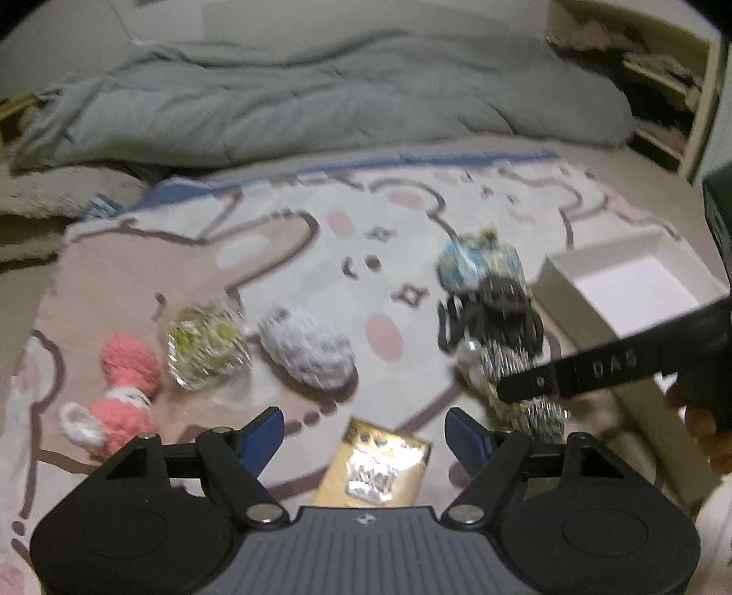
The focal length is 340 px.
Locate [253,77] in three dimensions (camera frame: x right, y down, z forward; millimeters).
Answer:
(-254, -580, 577)

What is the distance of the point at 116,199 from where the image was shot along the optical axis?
1.339 feet

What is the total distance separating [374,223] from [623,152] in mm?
1114

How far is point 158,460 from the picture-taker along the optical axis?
74 mm

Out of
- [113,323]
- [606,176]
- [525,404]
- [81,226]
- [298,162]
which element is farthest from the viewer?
[606,176]

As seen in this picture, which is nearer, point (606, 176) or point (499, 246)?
point (499, 246)

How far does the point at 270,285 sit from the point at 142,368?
14.8cm

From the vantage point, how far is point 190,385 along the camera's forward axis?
234mm

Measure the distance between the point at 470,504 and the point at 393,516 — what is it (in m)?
0.017

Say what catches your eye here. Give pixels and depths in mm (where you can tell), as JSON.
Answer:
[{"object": "clear gold-filled ball", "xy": [204, 348]}, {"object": "pink crochet doll", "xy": [124, 398], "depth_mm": 177}, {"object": "rumpled grey duvet", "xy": [320, 105], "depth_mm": 555}, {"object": "gold packet", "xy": [375, 467], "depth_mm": 186}]

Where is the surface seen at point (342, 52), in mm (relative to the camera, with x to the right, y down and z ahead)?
(-67, -809, 730)

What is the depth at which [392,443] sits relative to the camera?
19.5 centimetres

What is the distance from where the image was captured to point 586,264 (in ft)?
1.076

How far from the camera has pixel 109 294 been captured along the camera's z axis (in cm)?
29.9

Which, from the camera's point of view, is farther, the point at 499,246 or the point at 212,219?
the point at 212,219

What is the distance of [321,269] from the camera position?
1.098 feet

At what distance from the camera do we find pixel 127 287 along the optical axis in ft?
1.018

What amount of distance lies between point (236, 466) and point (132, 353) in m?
0.196
